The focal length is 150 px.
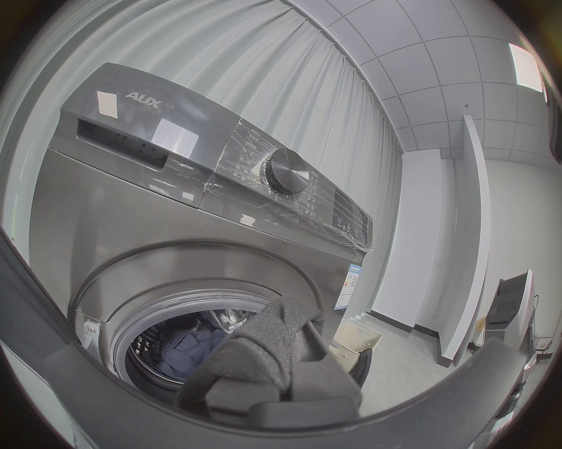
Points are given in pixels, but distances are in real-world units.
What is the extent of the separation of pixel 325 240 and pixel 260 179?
5.84 inches

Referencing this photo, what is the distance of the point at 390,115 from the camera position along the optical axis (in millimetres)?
1695

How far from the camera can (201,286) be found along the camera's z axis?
162 millimetres

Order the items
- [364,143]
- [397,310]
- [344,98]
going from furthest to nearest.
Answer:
1. [397,310]
2. [364,143]
3. [344,98]

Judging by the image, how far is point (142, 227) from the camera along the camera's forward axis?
11.3 cm

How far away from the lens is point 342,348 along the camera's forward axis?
51.9cm

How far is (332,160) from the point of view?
1.04 metres

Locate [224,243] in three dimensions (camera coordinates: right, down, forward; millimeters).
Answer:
(-63, 22, 163)

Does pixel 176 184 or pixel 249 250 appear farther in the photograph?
pixel 249 250

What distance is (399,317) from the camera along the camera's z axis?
5.162 feet

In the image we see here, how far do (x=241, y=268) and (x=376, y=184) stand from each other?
5.890 ft

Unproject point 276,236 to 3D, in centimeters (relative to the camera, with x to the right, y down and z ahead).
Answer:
(-0.5, 1.6, 19.3)

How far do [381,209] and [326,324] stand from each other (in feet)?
5.95

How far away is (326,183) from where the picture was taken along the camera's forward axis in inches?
9.58

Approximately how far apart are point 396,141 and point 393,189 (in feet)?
3.29

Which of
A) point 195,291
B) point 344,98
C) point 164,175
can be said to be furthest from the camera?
point 344,98

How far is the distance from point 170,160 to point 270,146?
0.381 ft

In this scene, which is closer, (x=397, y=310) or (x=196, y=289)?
(x=196, y=289)

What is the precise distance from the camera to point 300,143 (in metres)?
0.88

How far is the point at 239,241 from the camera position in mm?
169

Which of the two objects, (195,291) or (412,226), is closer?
(195,291)

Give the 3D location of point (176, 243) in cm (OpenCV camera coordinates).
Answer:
(-10.5, 1.9, 13.4)

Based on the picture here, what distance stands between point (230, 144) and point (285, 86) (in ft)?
3.39
